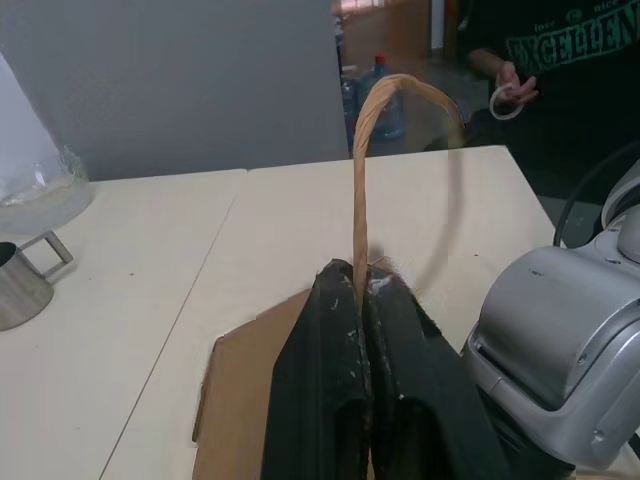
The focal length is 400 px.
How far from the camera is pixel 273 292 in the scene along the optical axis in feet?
1.323

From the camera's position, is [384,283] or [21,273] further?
[21,273]

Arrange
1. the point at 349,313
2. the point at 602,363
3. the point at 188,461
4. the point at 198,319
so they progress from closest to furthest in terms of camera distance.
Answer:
the point at 349,313 → the point at 602,363 → the point at 188,461 → the point at 198,319

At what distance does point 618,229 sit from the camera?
0.573 ft

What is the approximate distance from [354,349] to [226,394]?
10.68 inches

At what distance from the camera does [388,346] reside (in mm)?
64

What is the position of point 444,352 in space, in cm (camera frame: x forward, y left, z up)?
(6.4, -2.0, -1.8)

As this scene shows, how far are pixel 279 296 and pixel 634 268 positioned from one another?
29.7cm

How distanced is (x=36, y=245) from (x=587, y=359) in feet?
2.076

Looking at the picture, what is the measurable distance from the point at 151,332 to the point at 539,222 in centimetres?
41.6

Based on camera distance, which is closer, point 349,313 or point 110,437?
point 349,313

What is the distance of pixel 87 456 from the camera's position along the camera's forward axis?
300 millimetres

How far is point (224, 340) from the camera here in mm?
358

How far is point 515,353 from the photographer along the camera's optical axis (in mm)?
152

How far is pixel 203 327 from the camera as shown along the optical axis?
0.383 m

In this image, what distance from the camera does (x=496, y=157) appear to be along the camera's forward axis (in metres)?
0.526

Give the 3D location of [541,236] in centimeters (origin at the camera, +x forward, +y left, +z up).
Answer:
(39.7, -22.5, 0.7)

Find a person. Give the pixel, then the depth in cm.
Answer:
[560,60], 89.5 cm
